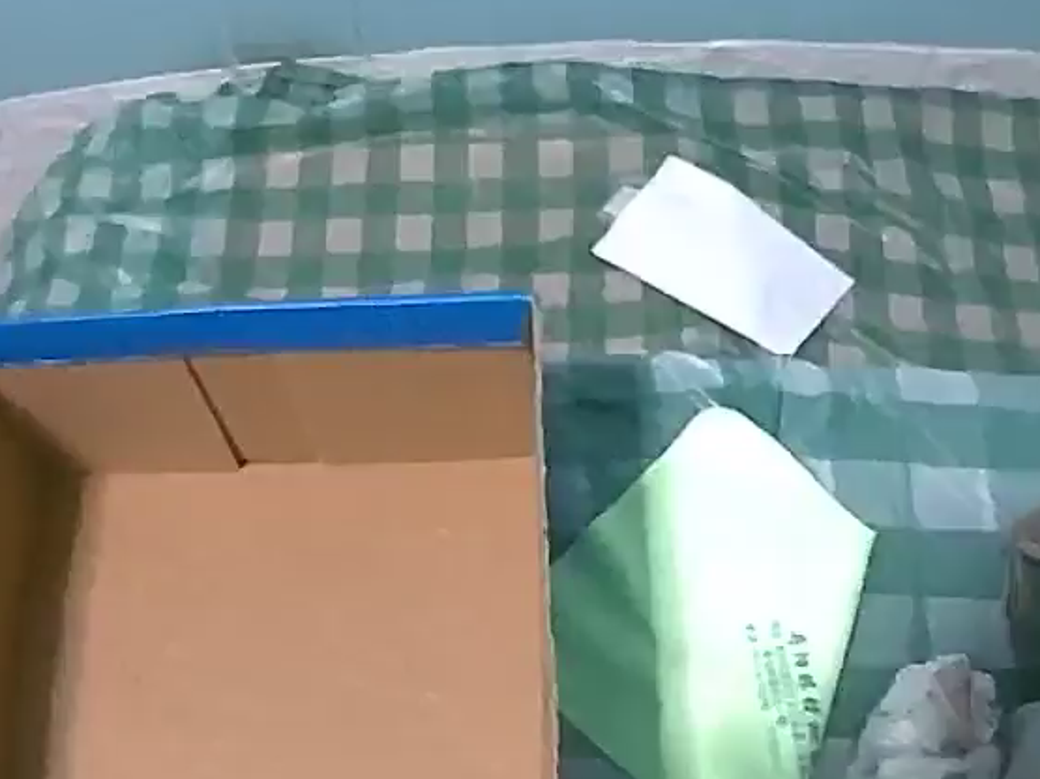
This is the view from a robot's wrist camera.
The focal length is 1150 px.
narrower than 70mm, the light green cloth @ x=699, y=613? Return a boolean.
False
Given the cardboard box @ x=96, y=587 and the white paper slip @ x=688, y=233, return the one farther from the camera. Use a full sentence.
Between the cardboard box @ x=96, y=587 and the white paper slip @ x=688, y=233, the more distant from the lens is the white paper slip.
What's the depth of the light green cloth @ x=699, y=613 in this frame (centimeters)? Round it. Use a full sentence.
The camera sees the light green cloth @ x=699, y=613 at a depth of 44cm.
